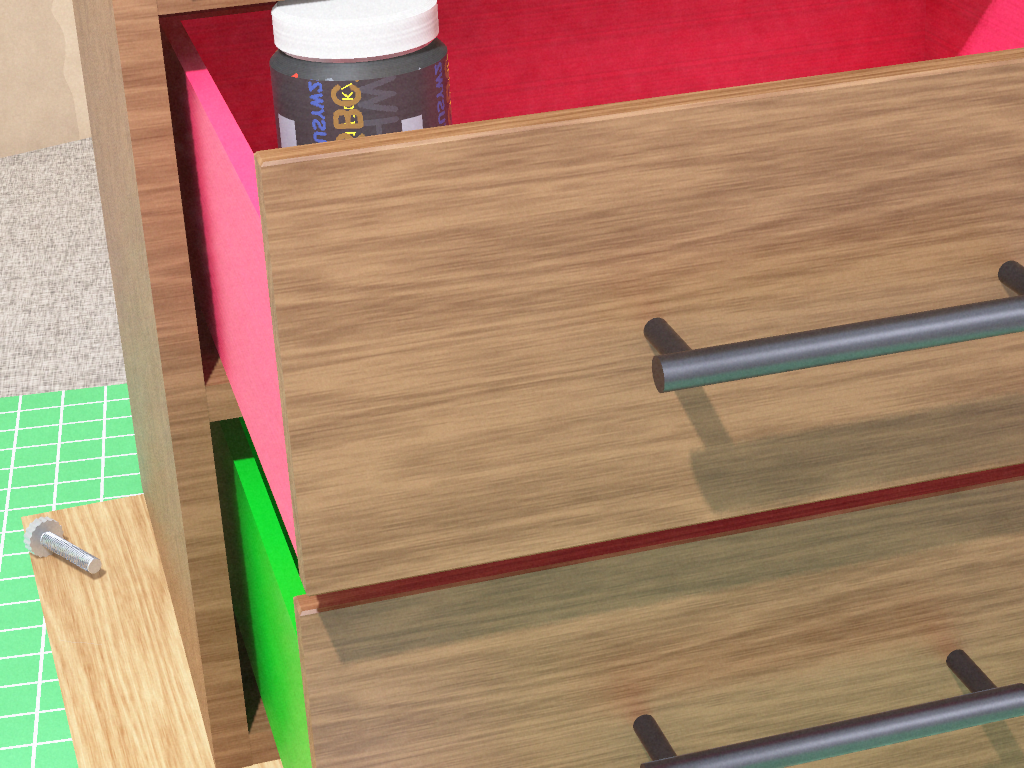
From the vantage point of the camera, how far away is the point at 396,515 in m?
0.61

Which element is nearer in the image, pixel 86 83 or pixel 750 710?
pixel 750 710

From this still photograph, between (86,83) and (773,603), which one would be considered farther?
(86,83)

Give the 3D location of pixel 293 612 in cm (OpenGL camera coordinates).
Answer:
(-7.4, -7.7, -69.0)

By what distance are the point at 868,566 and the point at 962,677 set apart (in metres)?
0.06

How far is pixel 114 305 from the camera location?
10.058 feet

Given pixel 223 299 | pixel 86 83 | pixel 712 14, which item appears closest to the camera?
pixel 223 299

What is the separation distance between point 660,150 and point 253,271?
13.3 centimetres

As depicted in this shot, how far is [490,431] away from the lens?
60.7 centimetres

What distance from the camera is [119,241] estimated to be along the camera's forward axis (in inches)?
34.91

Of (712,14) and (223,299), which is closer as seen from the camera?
(223,299)

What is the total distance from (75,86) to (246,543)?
3120mm

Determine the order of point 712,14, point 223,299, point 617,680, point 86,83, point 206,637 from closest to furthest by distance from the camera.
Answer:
point 617,680 < point 223,299 < point 206,637 < point 712,14 < point 86,83

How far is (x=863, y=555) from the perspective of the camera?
0.69 m

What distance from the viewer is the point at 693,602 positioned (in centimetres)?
67.9

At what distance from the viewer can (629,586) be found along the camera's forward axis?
669mm

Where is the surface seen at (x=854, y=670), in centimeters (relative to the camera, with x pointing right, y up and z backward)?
(11.9, -9.9, -70.9)

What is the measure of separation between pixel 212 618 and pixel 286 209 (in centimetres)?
27.8

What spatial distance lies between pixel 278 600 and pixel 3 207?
2.91 metres

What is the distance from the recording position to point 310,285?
1.878ft

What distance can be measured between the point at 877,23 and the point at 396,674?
389 mm

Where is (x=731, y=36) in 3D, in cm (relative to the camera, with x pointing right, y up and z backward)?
(9.3, 14.7, -86.7)

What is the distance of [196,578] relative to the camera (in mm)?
787
